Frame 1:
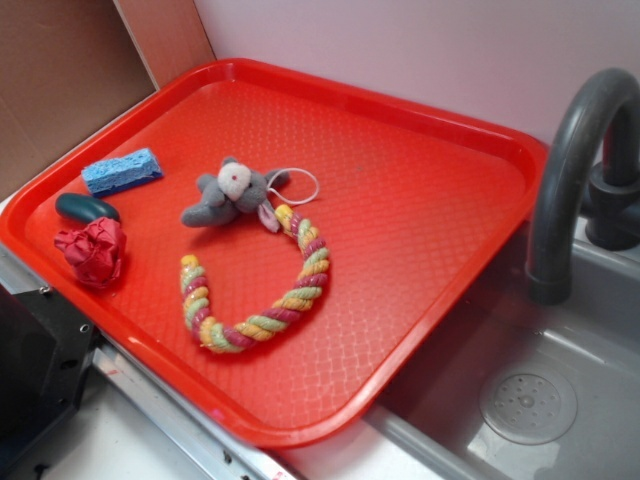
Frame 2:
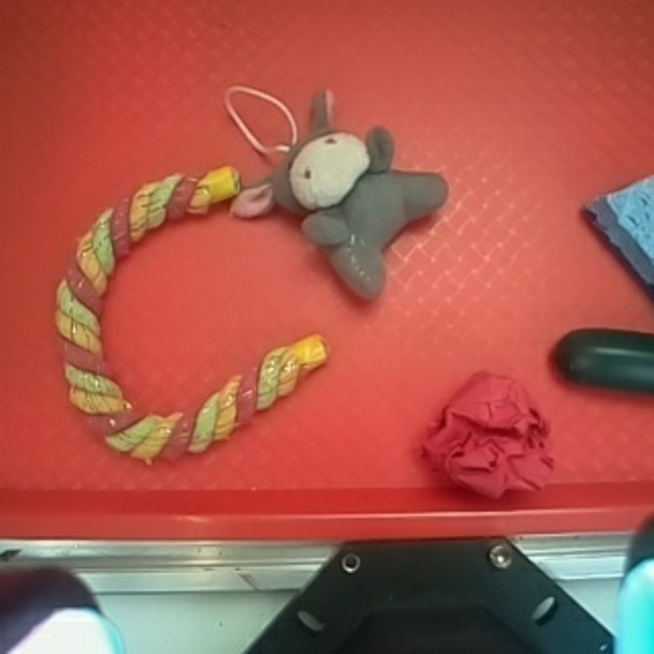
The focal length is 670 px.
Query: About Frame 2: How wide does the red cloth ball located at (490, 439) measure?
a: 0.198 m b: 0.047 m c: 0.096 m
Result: b: 0.047 m
